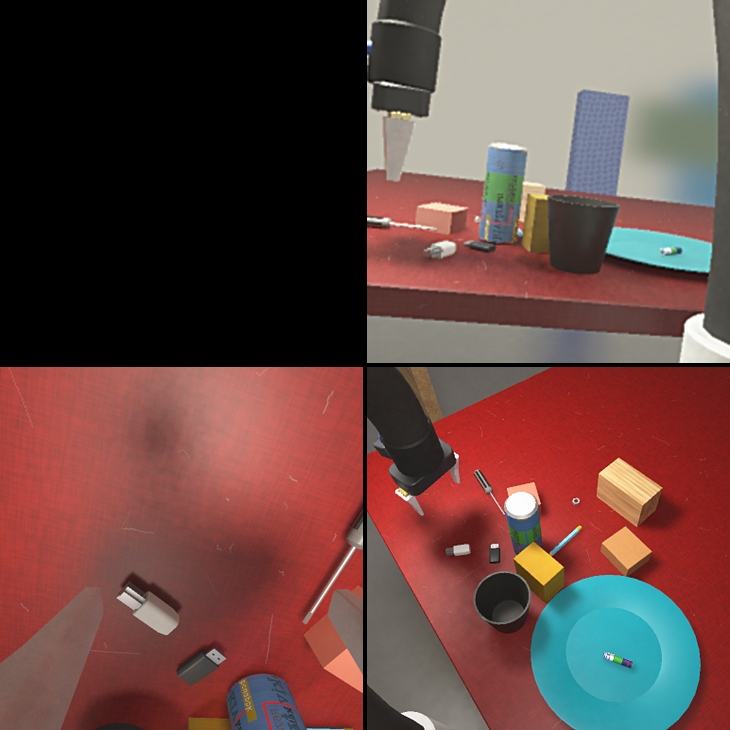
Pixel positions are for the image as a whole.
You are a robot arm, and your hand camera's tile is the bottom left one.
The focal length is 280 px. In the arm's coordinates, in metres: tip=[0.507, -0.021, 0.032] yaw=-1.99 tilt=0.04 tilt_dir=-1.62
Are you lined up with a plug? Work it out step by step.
Plug: pixel (149, 608)
Going straight down, the gripper lands at: (200, 524)
Offset right in the image ≈ -0.033 m
Offset up in the image ≈ -0.052 m
Image right, in the arm's axes = (cos(yaw), sin(yaw)) = (cos(-1.99), sin(-1.99)) = (-0.407, -0.913)
Image up, in the arm's axes = (-sin(yaw), cos(yaw)) = (0.913, -0.407)
Move = offset right * image right + offset up * image up = -0.033 * (-0.407, -0.913) + (-0.052) * (0.913, -0.407) = (-0.034, 0.051) m
Goal = tip + move = (0.507, -0.021) + (-0.034, 0.051) = (0.473, 0.030) m
Length of the move = sqrt((-0.034)^2 + 0.051^2) = 0.061 m
Lined up (within 0.02 m)? 0.061 >= 0.02, so no
